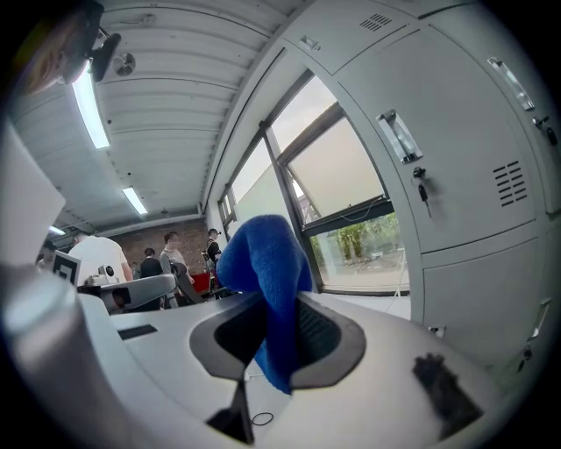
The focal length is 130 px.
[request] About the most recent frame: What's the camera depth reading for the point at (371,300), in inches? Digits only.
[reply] 33
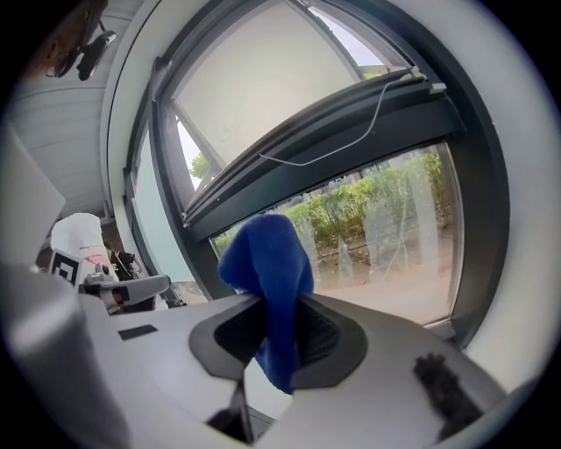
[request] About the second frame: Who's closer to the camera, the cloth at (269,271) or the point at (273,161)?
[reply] cloth at (269,271)
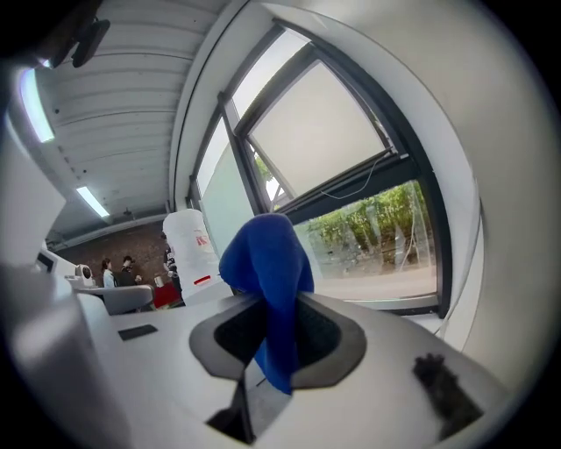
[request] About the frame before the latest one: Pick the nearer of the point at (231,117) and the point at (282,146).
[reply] point at (282,146)
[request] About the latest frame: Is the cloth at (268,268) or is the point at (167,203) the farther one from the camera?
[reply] point at (167,203)
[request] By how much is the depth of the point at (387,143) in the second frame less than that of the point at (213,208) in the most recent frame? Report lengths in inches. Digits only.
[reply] 65
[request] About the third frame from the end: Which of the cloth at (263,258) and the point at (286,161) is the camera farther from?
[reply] point at (286,161)
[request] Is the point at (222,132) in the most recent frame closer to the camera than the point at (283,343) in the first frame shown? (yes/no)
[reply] no
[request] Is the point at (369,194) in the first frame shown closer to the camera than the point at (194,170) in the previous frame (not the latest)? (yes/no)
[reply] no
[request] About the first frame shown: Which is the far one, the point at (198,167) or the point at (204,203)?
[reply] point at (204,203)
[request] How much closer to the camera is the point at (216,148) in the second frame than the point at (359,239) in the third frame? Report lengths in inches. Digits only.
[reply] 5
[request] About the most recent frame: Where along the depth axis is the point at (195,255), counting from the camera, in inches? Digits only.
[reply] 28
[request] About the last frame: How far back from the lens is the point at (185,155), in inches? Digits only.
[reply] 66
